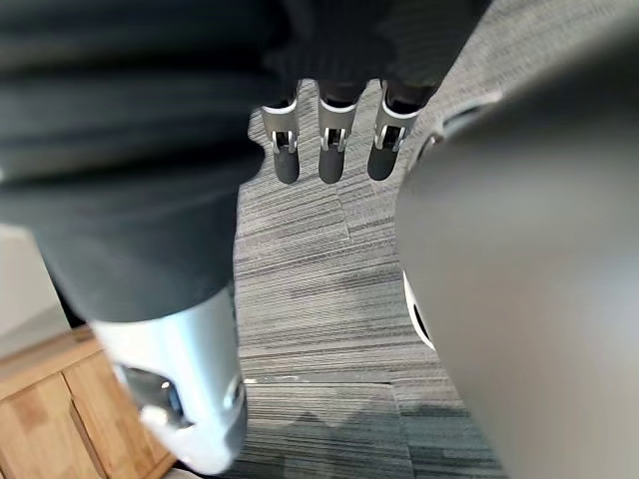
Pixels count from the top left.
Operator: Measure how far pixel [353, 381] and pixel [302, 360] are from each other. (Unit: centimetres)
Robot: 13.6 cm
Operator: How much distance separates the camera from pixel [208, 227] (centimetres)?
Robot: 6.1 cm
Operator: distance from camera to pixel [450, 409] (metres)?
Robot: 0.636 m
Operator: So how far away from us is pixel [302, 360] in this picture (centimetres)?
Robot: 76.0 cm
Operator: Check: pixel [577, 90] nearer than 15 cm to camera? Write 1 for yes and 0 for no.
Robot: 1
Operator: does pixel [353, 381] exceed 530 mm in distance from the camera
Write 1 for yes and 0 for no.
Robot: 1
